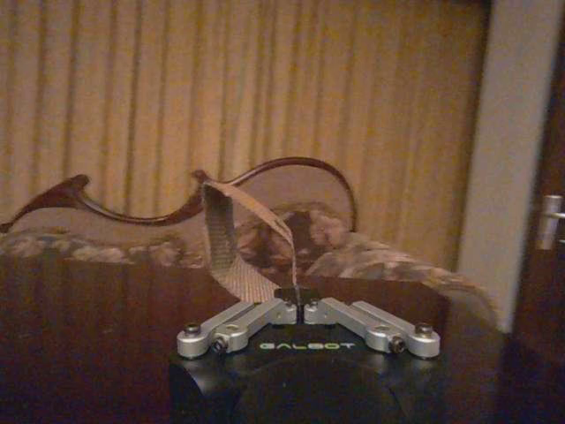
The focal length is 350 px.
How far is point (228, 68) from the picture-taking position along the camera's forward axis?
2130mm

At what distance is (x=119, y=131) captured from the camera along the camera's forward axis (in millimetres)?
2099

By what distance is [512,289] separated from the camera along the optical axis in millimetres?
1615

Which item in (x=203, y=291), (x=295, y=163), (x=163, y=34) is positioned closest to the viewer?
(x=203, y=291)

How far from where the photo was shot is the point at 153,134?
2128 mm

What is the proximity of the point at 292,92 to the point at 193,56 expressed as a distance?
64.4 cm

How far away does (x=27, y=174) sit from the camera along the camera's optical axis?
6.795 feet

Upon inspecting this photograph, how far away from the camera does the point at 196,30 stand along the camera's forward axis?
2.086 m

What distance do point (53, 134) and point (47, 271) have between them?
1987 mm

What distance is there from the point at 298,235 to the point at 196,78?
127.7cm

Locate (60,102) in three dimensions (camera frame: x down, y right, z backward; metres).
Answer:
(-0.665, -1.301, -2.039)

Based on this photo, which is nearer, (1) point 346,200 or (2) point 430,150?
(1) point 346,200

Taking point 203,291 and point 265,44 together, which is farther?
point 265,44

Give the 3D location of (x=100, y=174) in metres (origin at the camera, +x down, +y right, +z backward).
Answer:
(-0.246, -1.102, -2.121)

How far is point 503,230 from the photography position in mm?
1702

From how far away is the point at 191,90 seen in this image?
83.46 inches

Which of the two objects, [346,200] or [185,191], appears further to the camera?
[185,191]

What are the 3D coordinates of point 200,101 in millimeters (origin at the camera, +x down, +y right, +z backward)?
(-701, -481, -2132)

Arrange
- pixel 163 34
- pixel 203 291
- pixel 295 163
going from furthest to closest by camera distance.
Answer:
1. pixel 163 34
2. pixel 295 163
3. pixel 203 291

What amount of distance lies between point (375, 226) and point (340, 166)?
0.492 m

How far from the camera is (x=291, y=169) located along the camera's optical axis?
5.639 ft

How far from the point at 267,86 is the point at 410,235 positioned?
1401mm

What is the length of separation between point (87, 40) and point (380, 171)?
6.525 feet
